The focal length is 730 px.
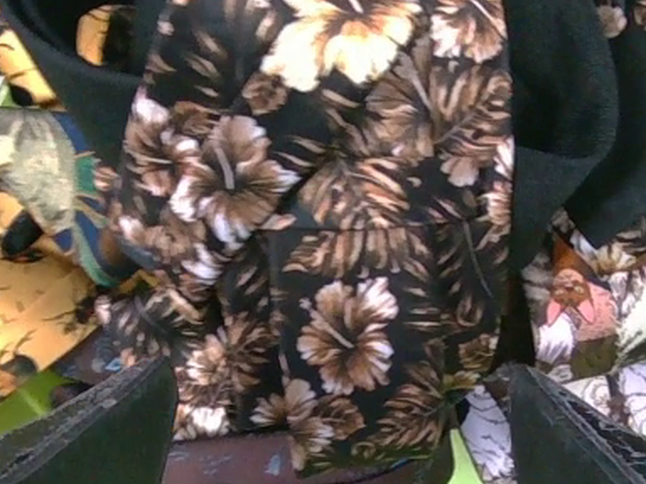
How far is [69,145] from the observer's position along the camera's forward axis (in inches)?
8.83

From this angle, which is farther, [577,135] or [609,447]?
[577,135]

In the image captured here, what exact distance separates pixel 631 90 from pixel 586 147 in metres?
0.022

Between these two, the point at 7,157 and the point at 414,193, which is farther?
the point at 7,157

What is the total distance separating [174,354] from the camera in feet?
0.669

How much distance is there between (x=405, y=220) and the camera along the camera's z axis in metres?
0.149

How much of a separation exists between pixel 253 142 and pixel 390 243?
0.111 ft

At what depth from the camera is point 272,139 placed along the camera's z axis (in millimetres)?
145

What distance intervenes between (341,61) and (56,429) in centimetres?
8.2

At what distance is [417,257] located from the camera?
150 millimetres

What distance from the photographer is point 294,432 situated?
16.6cm

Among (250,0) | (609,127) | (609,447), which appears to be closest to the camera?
(609,447)

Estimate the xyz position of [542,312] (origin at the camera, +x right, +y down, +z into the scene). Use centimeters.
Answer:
(5.9, 1.9, 19.1)

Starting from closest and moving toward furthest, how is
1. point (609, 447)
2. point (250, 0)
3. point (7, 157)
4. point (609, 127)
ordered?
point (609, 447) < point (250, 0) < point (609, 127) < point (7, 157)

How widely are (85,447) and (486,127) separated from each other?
98 mm

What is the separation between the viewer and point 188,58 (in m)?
0.142

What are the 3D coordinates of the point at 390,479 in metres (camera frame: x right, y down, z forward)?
(0.020, 0.069, 0.207)

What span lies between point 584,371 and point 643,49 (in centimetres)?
8.9

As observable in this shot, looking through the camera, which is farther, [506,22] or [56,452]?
[506,22]

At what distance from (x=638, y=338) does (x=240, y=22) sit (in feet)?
0.450

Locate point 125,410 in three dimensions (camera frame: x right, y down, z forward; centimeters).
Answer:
(-3.2, 2.8, 11.9)

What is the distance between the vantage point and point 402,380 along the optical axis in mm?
158

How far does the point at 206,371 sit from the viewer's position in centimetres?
19.7
